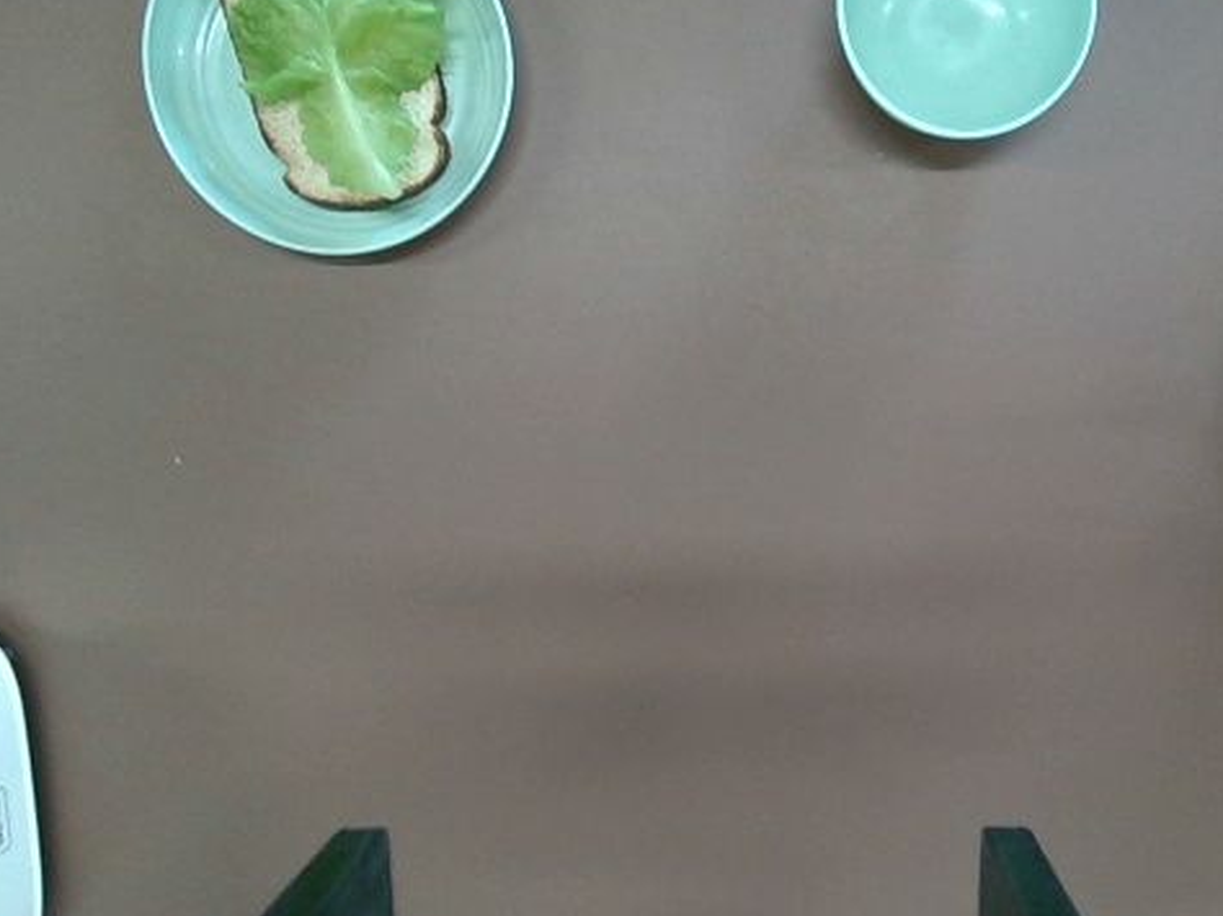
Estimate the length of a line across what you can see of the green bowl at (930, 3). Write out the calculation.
Real size ≈ 13.8 cm
Edges: (837, 3), (1097, 3)
Size in the image = 1097 - 837 = 260 px
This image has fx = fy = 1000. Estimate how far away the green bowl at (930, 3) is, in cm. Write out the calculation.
Distance from the camera = focal length * real size / size in the image = 1000 * 13.8 / 260 = 53.1 cm
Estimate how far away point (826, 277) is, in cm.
58.0
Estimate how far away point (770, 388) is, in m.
0.587
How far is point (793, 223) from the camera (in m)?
0.576
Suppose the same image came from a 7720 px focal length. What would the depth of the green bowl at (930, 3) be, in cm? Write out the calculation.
Distance from the camera = focal length * real size / size in the image = 7720 * 13.8 / 260 = 409.8 cm
